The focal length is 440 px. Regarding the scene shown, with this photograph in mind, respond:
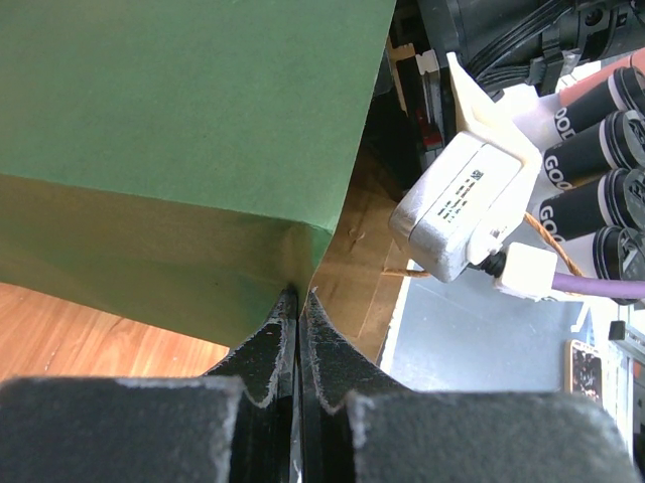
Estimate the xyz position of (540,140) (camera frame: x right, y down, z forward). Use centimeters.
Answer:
(33.1, -15.4, 67.6)

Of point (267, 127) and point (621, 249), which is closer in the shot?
point (267, 127)

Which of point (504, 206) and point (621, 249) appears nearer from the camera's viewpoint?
point (504, 206)

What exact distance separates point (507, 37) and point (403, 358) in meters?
0.34

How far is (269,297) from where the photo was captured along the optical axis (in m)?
0.14

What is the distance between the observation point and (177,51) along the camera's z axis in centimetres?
13.3

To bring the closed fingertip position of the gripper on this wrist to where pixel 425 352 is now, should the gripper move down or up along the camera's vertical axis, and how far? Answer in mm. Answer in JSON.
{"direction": "down", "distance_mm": 99}

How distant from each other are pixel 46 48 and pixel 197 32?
0.06 meters

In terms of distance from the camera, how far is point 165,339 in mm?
328

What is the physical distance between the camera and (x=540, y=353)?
1.864 ft

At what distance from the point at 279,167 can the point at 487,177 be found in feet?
0.23

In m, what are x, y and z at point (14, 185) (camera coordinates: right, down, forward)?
(-0.095, -0.017, 0.129)

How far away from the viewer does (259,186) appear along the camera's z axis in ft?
0.36

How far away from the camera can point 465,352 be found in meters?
0.50

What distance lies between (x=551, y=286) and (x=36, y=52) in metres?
0.21

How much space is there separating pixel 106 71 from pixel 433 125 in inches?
4.98

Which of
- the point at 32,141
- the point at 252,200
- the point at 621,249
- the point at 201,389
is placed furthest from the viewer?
the point at 621,249

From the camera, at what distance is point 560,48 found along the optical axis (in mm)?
179

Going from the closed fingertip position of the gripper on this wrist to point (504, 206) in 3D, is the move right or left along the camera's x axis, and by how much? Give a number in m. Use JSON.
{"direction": "right", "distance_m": 0.067}

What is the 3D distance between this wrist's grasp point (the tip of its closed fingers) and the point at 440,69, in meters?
0.10

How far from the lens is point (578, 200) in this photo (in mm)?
559

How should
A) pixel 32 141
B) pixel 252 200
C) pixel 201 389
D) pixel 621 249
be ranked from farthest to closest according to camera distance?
pixel 621 249
pixel 32 141
pixel 252 200
pixel 201 389

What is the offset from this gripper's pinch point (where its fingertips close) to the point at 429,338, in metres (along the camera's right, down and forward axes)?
(0.123, 0.086, 0.324)

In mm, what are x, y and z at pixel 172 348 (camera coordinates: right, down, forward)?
(-116, 83, 330)

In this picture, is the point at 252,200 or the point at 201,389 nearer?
the point at 201,389

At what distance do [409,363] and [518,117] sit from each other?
1.398 feet

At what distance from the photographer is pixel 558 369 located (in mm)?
582
